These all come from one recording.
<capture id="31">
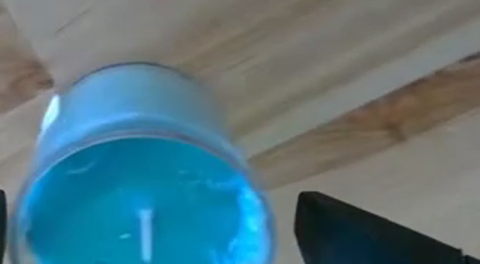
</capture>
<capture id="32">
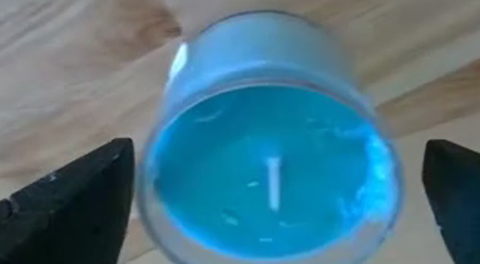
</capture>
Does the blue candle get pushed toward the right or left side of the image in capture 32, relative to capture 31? Right.
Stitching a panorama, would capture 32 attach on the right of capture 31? No.
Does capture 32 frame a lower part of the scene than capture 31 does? Yes.
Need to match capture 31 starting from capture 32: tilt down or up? Up.
